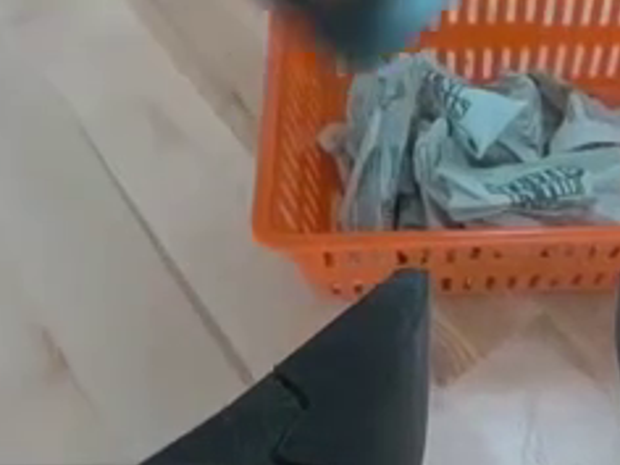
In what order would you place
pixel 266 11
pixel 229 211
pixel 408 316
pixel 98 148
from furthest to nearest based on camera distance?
1. pixel 266 11
2. pixel 98 148
3. pixel 229 211
4. pixel 408 316

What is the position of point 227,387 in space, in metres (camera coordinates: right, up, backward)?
(-0.024, -0.048, -0.279)

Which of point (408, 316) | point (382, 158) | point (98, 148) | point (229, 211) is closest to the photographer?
point (408, 316)

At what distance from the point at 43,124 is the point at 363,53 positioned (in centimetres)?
18.5

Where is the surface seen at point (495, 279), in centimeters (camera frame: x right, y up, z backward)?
(6.0, -1.5, -27.4)

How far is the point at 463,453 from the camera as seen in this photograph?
260 mm

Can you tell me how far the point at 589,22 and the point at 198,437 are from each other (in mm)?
273

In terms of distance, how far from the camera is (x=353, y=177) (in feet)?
0.876

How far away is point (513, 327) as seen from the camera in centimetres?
27.9

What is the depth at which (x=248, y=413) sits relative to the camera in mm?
70

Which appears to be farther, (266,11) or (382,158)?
(266,11)

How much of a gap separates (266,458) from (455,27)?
0.870 feet

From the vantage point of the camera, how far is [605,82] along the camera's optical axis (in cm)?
32.1

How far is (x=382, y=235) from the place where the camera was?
9.36 inches

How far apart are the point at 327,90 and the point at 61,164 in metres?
0.100

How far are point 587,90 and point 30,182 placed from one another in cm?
21.1

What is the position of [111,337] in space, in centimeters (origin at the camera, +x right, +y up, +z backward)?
(-6.2, -3.3, -29.1)

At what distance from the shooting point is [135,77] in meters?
0.349

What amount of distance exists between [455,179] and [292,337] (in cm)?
7.6

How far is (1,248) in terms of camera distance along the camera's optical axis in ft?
1.027

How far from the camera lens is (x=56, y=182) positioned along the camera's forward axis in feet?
1.066

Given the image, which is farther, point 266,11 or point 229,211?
point 266,11
